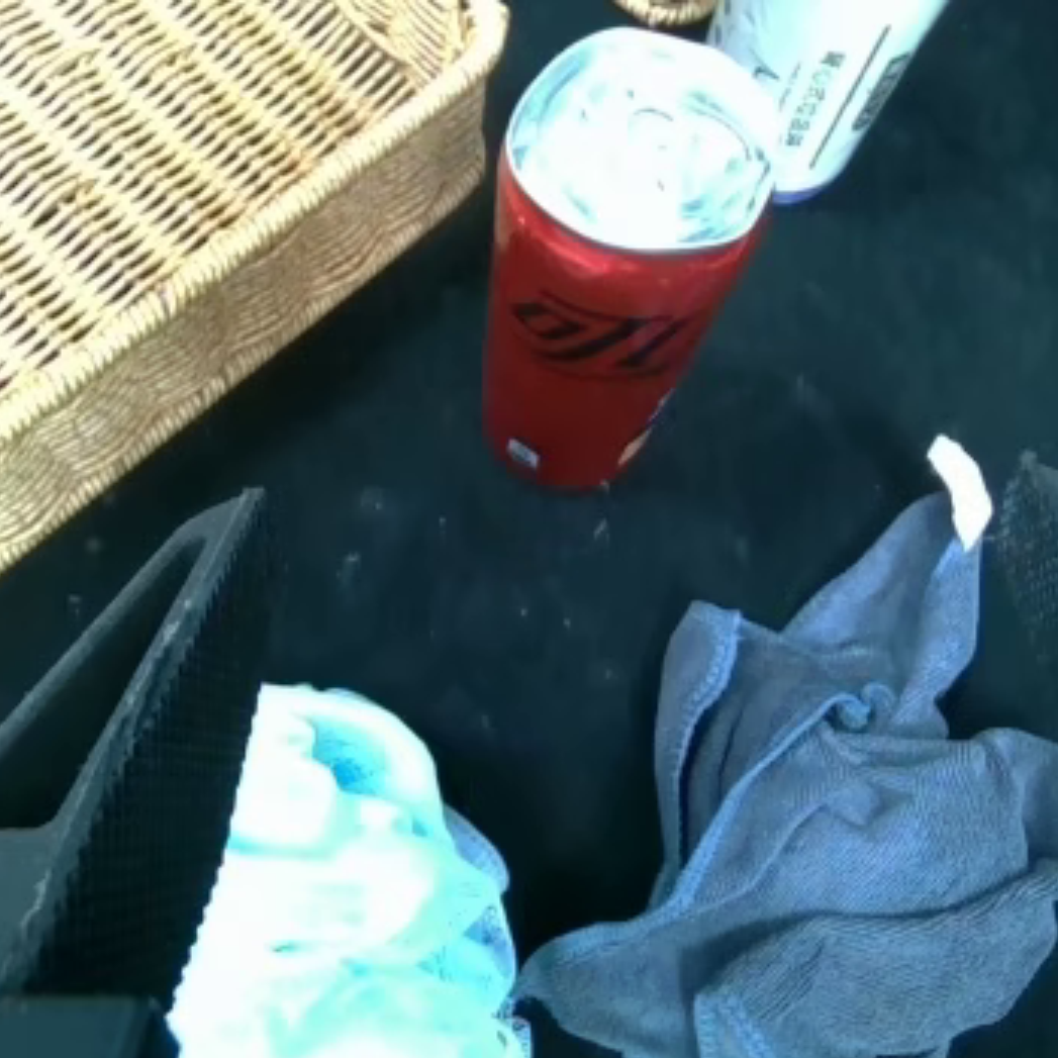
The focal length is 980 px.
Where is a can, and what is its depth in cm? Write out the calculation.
Location: (635, 168)
Edge pixels: (498, 223), (722, 298)
Apparent size = sqrt((722 - 498)^2 + (298 - 223)^2) = 236 px
Actual size ≈ 5.0 cm
Distance from the camera = focal length * actual size / apparent size = 980 * 5.0 / 236 = 20.8 cm
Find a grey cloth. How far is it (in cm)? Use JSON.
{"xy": [838, 938], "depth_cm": 26.4}
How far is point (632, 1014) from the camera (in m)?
0.275
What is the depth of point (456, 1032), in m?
0.200
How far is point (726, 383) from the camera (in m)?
0.339
